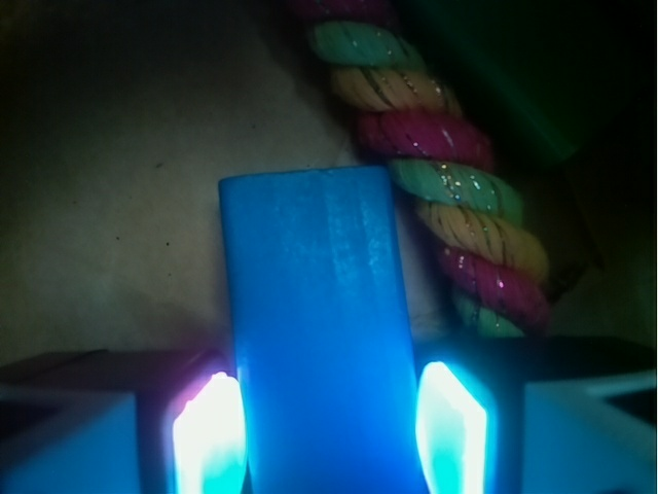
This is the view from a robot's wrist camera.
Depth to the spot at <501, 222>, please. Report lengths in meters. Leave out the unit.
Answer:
0.063
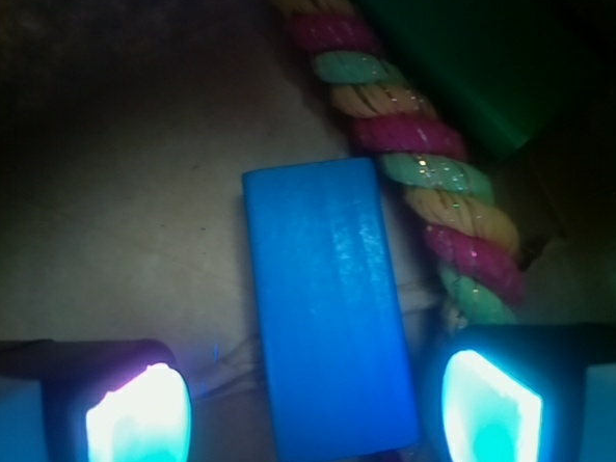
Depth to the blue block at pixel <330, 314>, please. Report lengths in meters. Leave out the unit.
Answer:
0.072
